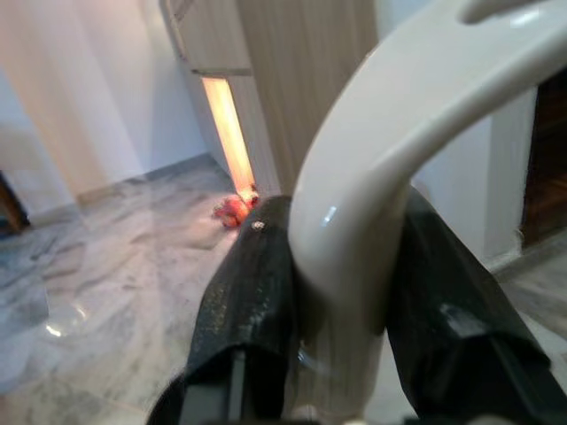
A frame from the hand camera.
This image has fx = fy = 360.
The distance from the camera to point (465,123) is 6.3 cm.
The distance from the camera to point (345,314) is 6.7 cm.
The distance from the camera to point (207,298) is 6.3 cm.
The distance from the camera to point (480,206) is 103.3 cm.
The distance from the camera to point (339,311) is 6.7 cm.
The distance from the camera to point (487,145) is 95.4 cm.
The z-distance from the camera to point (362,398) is 9.3 cm.
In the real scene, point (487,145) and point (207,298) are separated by 105.8 cm, point to point.
